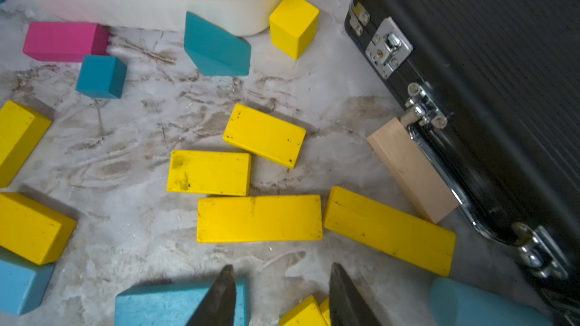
If I'm looking through this camera, how far away is the yellow bar at (410, 238)? No need to be exact.
17cm
What is the real-world size of the teal block at (219, 52) at its longest? No need to be exact.
6cm
Need to know the nearer one: the white bin or the pink block at (56, 42).
the white bin
Okay, and how long is the yellow bar at (410, 238)? No need to be exact.
9cm
